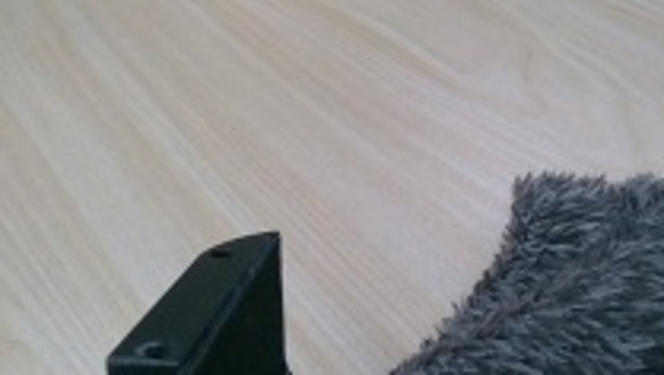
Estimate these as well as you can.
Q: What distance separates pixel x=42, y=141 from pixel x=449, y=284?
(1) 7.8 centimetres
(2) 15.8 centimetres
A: (2)
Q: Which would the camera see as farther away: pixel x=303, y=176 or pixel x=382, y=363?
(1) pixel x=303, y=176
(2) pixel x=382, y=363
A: (1)
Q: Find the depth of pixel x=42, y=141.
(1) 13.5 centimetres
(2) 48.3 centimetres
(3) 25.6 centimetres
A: (3)
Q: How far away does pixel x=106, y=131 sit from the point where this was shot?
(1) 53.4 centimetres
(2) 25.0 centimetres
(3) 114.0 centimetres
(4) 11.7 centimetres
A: (2)
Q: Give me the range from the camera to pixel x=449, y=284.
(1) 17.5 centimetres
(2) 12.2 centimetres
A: (1)
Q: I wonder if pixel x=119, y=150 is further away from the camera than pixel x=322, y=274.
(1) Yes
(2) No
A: (1)
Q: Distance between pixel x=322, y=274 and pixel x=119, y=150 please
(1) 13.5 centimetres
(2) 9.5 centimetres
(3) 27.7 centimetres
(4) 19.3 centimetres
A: (2)
